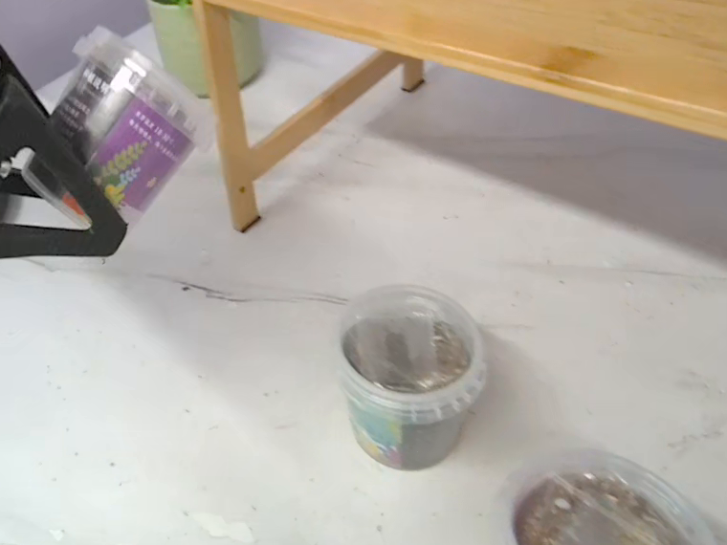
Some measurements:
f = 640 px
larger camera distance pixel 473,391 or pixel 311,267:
Pixel 311,267.
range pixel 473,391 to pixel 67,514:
21.7 centimetres.
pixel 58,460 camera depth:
34.9 centimetres.
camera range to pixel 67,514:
32.7 centimetres.
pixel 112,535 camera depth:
32.2 centimetres.
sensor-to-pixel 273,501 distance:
34.2 centimetres.
